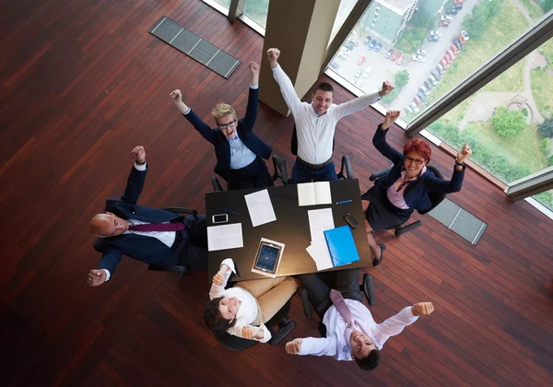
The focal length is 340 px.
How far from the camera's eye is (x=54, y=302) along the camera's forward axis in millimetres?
3379

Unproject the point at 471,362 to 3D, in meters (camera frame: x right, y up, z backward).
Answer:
(1.87, -1.63, -3.29)

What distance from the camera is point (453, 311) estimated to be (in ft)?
11.3

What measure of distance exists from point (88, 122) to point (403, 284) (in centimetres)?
396

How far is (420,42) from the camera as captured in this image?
10.7ft

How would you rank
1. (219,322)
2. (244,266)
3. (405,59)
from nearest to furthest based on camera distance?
(219,322) < (244,266) < (405,59)

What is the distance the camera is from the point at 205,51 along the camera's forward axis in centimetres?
434

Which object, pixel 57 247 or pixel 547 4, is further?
pixel 57 247

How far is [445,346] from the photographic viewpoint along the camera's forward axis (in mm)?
3332

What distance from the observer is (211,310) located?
209 centimetres

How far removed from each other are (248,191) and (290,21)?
148 centimetres

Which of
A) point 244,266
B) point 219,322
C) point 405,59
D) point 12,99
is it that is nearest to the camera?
point 219,322

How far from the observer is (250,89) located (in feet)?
9.23

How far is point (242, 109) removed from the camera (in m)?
4.11

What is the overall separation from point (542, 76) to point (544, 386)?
9.40ft

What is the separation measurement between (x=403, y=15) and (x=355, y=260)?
2.28m

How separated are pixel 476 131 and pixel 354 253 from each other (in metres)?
2.20

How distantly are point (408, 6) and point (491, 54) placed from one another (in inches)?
32.6

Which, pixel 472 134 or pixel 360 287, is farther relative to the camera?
pixel 472 134

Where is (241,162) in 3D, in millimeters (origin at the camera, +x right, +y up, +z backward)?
(-315, 274, -3035)

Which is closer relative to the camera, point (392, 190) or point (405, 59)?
point (392, 190)

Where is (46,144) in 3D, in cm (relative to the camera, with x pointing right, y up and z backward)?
(-264, 57, -392)

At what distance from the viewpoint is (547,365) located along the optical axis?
10.9 ft
